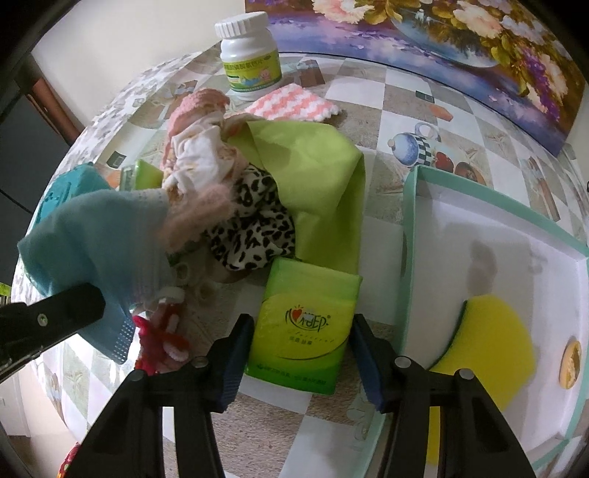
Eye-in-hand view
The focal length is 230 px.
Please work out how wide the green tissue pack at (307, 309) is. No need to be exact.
4 centimetres
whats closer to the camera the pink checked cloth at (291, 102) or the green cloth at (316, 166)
the green cloth
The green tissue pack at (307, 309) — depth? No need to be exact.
10 centimetres
